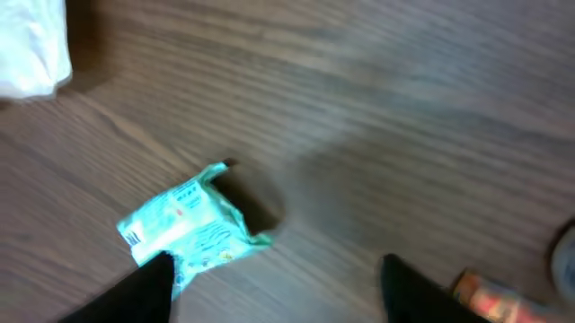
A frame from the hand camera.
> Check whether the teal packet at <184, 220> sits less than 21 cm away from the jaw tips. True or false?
True.
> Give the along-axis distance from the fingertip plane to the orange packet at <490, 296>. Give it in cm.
Approximately 4.6 cm.
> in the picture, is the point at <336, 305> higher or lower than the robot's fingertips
Lower.
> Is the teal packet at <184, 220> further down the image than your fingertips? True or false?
False.
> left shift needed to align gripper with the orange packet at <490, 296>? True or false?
False.
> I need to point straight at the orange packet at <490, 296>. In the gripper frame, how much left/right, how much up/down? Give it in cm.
11.7 cm right / 6.8 cm down.
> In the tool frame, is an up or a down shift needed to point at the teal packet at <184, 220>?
Down.
